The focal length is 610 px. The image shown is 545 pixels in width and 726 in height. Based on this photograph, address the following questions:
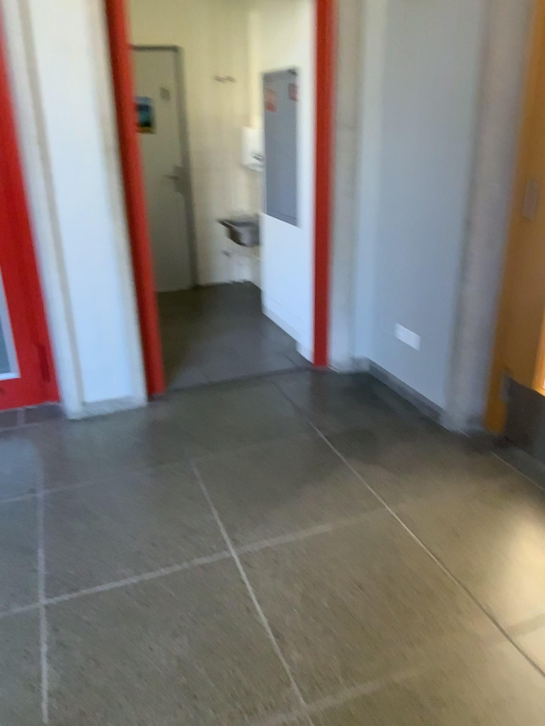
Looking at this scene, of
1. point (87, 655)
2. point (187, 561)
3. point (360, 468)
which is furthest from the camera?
point (360, 468)

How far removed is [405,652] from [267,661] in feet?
1.37

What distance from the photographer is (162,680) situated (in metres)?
1.74

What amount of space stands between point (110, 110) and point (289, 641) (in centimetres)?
251

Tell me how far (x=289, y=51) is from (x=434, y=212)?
1.52 m

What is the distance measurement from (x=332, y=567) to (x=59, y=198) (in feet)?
6.92

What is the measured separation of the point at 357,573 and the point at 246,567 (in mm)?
392

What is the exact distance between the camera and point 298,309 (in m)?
3.93

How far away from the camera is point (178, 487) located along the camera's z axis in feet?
8.64

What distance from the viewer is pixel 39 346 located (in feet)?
11.0

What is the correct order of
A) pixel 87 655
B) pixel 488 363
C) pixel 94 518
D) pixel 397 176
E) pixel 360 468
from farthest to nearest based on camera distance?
pixel 397 176 → pixel 488 363 → pixel 360 468 → pixel 94 518 → pixel 87 655

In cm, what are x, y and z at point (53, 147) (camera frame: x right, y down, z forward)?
(-102, -98, 284)

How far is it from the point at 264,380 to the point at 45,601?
1.91 meters

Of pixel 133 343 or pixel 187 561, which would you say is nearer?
pixel 187 561

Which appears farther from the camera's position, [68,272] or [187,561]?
[68,272]

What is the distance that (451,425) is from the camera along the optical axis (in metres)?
3.08

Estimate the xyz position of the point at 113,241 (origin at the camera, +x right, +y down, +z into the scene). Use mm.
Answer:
(-825, -596, 3162)

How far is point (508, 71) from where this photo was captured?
2.48 m

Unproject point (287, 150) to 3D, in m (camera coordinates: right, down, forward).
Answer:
(0.10, -1.32, 3.89)

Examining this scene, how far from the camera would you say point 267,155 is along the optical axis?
13.7 ft

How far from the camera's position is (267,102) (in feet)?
13.3

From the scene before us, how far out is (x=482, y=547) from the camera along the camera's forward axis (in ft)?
7.30

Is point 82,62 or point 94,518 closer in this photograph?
point 94,518
